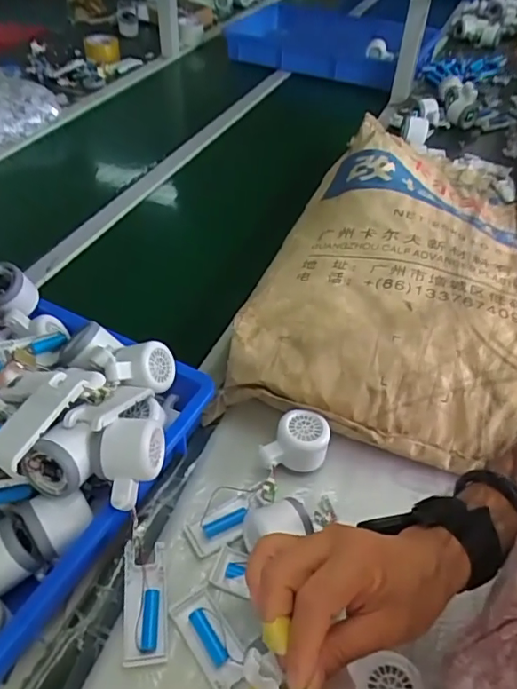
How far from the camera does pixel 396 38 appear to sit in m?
1.92

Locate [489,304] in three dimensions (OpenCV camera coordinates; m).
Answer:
(0.273, -0.048, 0.626)

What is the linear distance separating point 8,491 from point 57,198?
3.507 feet

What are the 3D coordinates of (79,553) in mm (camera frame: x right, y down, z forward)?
(-164, 191, 483)

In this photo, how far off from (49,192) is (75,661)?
116.1 cm

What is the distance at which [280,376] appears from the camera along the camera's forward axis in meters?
0.61

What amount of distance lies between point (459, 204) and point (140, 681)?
0.86 meters

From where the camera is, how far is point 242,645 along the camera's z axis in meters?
0.47

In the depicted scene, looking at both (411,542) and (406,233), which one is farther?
(406,233)

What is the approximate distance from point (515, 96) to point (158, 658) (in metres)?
1.62

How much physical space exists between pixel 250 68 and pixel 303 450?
1388mm

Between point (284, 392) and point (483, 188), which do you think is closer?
point (284, 392)

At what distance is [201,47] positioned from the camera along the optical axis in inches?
64.46

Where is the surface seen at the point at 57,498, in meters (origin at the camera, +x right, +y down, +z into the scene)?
(-0.185, 0.142, 0.485)

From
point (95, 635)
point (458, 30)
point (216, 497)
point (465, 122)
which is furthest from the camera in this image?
point (458, 30)

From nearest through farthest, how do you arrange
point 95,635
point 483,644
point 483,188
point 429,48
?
point 483,644
point 95,635
point 483,188
point 429,48

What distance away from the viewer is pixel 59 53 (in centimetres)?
153.1

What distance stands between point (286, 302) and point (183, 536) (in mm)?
297

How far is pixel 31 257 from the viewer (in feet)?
4.71

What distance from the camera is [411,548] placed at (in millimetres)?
311

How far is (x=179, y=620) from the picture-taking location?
0.49 m

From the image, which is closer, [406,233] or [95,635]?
[95,635]

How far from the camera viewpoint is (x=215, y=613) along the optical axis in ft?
1.61
